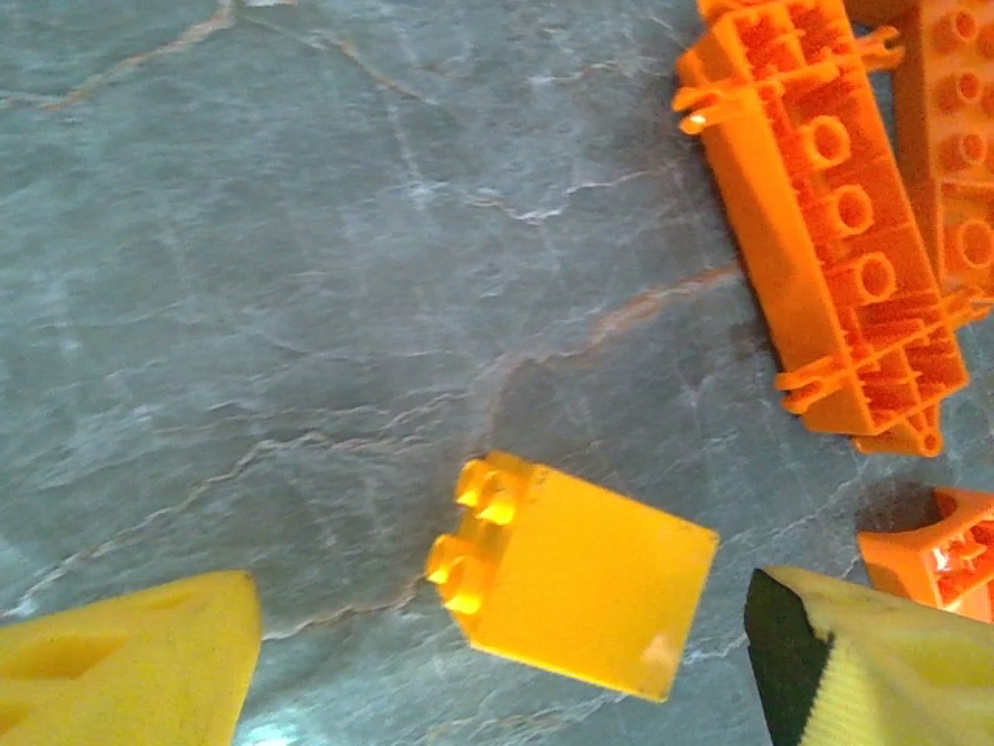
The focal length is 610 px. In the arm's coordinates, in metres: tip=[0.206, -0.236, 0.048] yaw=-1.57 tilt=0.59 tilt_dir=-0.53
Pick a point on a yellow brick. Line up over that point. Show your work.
Yellow brick: at (575, 580)
Spot straight below the gripper: (480, 584)
Gap right in the image ≈ 0.016 m
Gap up in the image ≈ 0.000 m
Image right, in the arm's axes = (cos(yaw), sin(yaw)) = (cos(-1.57), sin(-1.57)) = (0.001, -1.000)
Image up, in the arm's axes = (-sin(yaw), cos(yaw)) = (1.000, 0.001)
Move = gap right × image right + gap up × image up = 0.016 × (0.001, -1.000) + 0.000 × (1.000, 0.001) = (0.000, -0.016) m
New position = tip + move = (0.206, -0.236) + (0.000, -0.016) = (0.206, -0.252) m
Length of the move = √(0.000² + (-0.016)²) = 0.016 m
Lined up already (within 0.02 m)? 0.016 < 0.02, so yes
